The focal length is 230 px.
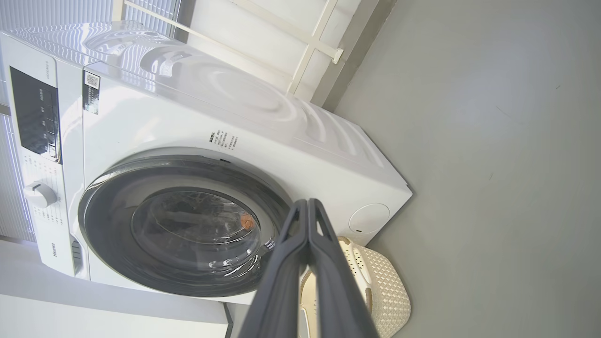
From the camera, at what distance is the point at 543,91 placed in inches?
13.47

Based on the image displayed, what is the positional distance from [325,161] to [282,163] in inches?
3.16

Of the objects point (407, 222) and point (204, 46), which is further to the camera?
point (204, 46)

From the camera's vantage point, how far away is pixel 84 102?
335 mm

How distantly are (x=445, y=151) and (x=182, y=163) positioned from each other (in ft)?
1.678

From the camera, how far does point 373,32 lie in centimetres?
89.2

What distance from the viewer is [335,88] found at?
0.993m

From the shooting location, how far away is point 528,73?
37.1cm

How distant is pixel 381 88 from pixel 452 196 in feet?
1.553

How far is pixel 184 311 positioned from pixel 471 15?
1798mm

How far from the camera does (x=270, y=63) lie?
102.3cm

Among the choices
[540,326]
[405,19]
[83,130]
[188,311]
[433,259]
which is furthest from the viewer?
[188,311]

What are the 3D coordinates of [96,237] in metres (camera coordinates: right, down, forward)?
(-0.399, 0.136, 0.428)

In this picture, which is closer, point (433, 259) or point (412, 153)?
point (433, 259)

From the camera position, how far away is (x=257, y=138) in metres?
0.392

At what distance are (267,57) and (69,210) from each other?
868 mm

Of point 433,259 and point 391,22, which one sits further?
point 391,22

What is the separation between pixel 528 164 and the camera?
0.336m

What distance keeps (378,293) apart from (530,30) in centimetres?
54.1

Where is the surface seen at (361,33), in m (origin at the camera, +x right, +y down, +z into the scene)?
(0.238, -0.537, 0.900)

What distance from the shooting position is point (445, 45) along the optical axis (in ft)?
1.870

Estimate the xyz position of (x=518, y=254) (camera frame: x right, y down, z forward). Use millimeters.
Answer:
(308, 124, 315)

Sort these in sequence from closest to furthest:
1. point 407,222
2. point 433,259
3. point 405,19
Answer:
point 433,259 < point 407,222 < point 405,19
